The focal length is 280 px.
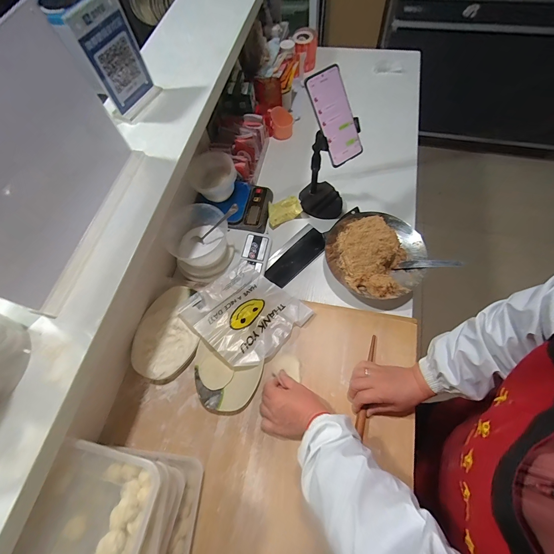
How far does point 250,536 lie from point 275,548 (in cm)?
4.4

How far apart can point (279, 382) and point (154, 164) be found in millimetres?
458

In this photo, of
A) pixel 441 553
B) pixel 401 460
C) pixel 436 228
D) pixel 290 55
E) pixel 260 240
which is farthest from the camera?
pixel 436 228

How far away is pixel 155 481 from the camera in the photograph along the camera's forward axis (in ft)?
1.20

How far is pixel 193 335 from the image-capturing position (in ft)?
2.00

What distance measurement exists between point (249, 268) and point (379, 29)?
2368 millimetres

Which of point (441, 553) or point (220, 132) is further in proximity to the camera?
point (220, 132)

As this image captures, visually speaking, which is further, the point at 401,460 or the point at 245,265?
the point at 245,265

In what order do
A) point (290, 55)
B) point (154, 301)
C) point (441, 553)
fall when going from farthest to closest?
point (290, 55) > point (154, 301) > point (441, 553)

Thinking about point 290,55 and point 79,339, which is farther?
point 290,55

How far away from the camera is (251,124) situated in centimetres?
82.4

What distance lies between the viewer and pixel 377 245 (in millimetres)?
623

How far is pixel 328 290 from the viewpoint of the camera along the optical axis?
0.68 m

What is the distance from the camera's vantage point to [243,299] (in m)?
0.64

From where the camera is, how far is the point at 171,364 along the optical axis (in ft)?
1.91

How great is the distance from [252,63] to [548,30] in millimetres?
1398

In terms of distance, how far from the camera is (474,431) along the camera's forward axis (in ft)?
1.07

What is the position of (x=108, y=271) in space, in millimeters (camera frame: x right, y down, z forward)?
(-237, -7, 398)

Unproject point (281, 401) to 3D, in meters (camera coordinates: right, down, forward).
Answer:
(0.008, 0.219, 0.498)

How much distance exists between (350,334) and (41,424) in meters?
0.51

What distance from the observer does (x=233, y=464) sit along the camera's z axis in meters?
0.52

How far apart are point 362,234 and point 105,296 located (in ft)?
1.64

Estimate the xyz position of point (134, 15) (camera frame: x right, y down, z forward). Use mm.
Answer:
(-921, -1683, 1827)
